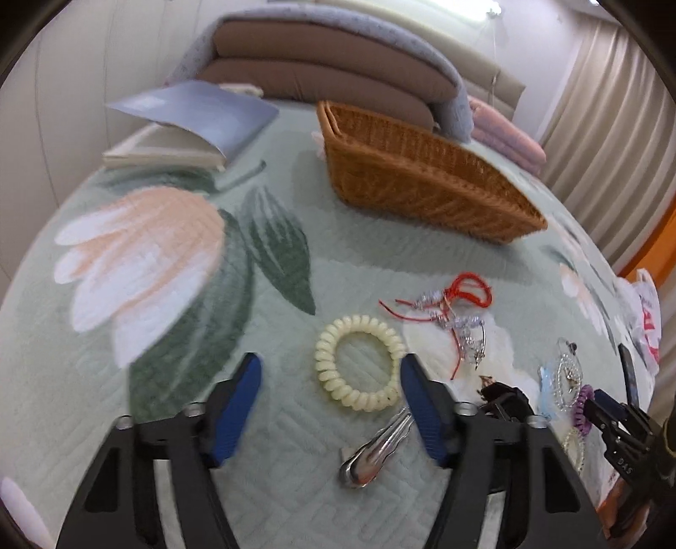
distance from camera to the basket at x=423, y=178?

Roughly 18 centimetres.

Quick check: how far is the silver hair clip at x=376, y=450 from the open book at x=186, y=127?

Roughly 31 centimetres.

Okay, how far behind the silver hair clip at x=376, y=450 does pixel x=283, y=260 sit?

Roughly 6 centimetres.

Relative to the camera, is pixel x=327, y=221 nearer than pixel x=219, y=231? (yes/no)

No.

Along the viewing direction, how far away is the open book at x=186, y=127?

Roughly 20 centimetres.

